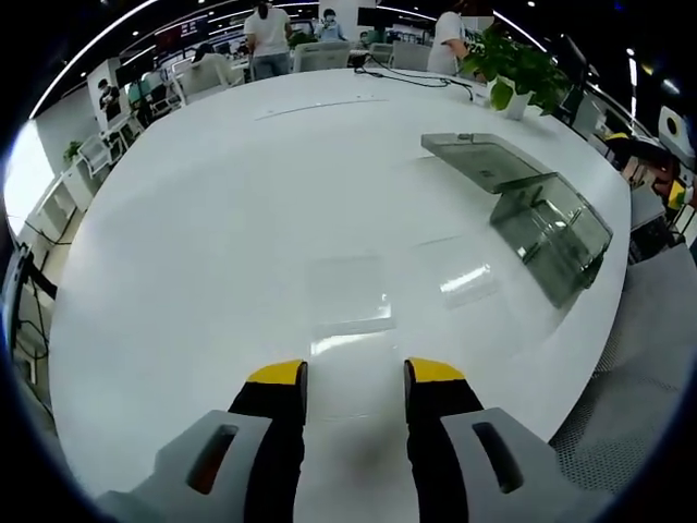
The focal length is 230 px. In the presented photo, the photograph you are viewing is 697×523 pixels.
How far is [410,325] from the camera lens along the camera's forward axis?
14.0 centimetres

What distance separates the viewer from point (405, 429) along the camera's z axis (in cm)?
10.2

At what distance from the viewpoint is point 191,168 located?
254 mm

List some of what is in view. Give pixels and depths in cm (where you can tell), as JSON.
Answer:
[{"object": "clear dividers", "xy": [351, 296]}, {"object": "box", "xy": [545, 223], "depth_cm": 20.2}]

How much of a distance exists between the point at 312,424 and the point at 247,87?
0.95m

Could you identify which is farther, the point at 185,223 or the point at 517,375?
the point at 185,223

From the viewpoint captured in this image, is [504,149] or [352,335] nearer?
[352,335]

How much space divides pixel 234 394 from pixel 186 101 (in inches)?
86.58

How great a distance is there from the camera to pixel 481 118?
42.0 centimetres

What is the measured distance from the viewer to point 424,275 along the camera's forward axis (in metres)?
0.16

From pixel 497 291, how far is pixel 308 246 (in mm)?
152

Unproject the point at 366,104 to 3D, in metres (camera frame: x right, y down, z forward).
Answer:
(0.026, -0.320, 0.391)

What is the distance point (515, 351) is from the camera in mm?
125

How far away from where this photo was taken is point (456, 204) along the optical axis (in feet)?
0.69

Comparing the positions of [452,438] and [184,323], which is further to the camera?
[184,323]

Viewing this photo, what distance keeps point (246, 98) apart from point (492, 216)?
66.6 cm

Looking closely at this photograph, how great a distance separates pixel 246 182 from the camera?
0.22 metres

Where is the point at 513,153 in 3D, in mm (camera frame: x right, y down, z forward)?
(235, -158, 250)
